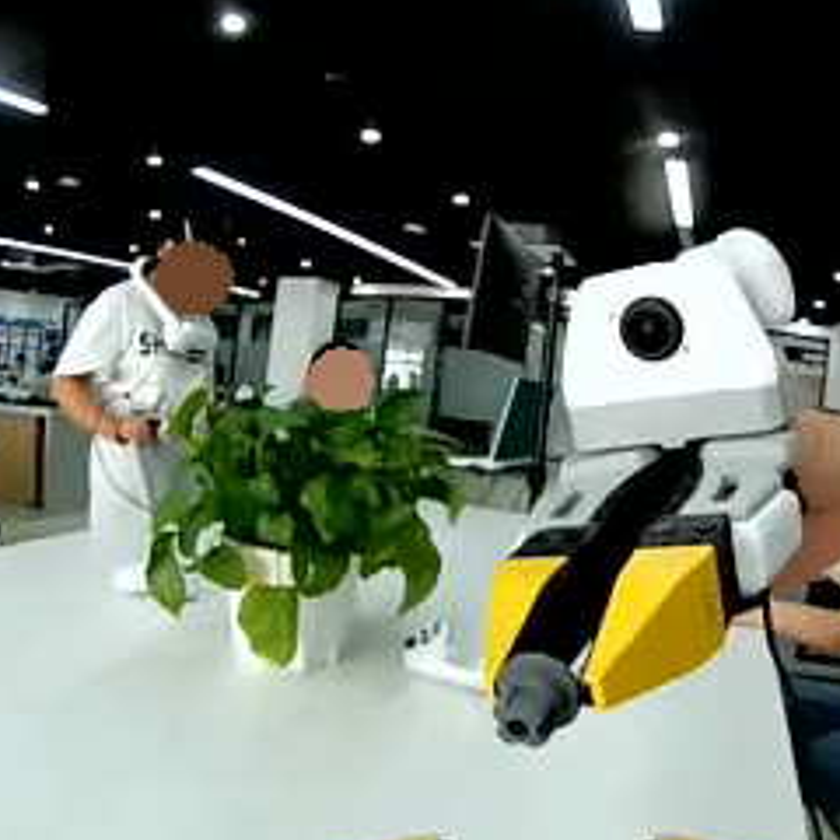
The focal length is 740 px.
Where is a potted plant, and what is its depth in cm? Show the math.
Location: (295, 502)
Edges: (302, 667), (306, 401)
Span in pixels = sqrt((306 - 302)**2 + (667 - 401)**2) = 266 px
Actual span ~ 27.4 cm
Depth = focal length * actual span / span in pixels = 740 * 27.4 / 266 = 76.2 cm
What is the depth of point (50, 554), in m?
1.005
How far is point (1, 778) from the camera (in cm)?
42.5
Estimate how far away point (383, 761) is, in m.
0.582
